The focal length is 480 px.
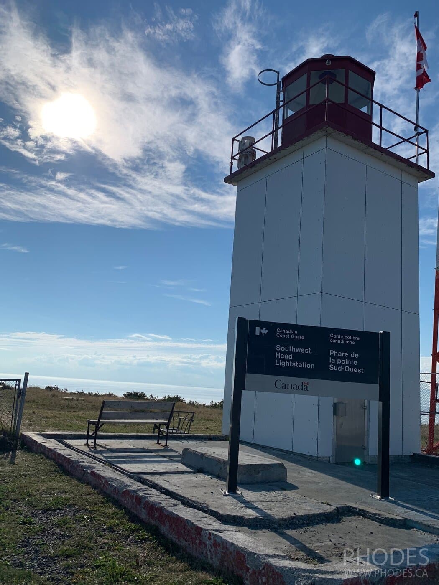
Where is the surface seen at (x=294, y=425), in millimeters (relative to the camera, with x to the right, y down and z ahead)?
(1803, 3189, 11609)

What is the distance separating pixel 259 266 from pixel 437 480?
22.8 ft

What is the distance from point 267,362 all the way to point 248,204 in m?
8.62

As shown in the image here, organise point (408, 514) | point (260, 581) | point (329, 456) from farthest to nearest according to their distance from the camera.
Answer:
1. point (329, 456)
2. point (408, 514)
3. point (260, 581)

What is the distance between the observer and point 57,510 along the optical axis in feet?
19.5

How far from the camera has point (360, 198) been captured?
12750 millimetres

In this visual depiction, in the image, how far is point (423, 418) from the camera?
1391 centimetres

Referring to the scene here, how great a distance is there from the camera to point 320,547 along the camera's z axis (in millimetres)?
4719

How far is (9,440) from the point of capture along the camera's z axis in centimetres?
1018

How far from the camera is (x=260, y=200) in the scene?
14.4 metres

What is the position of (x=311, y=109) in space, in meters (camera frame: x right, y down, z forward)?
(2.45, -4.90, 12.91)

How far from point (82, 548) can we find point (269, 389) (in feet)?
10.7

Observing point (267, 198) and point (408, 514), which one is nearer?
point (408, 514)

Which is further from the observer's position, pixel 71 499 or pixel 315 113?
pixel 315 113

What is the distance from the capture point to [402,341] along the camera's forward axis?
42.9 feet

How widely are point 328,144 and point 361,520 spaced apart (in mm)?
9126

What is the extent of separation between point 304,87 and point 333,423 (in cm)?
1036

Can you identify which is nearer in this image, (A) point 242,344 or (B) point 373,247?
(A) point 242,344

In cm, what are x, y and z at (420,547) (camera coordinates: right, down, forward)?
(195, 248, 469)

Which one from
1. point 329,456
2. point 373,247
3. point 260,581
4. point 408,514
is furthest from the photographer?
point 373,247

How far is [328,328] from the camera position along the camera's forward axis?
291 inches

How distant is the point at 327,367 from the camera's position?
24.3 feet

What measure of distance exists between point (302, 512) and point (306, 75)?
12.9 m
